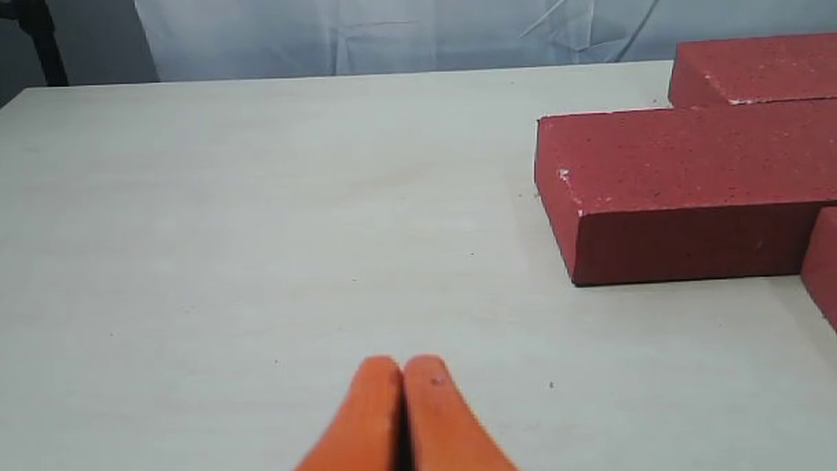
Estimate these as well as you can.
the brick located at (700, 192) sideways correction (mm) = right 164
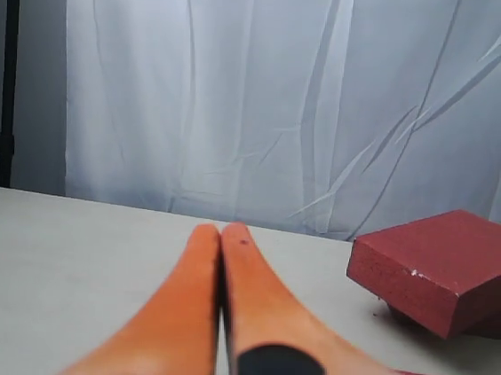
the tilted brick located at (439, 269) sideways correction (mm) = right 232
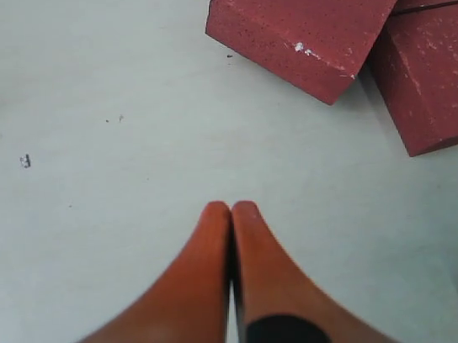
the tilted brick located at (311, 8) sideways correction (mm) = right 64
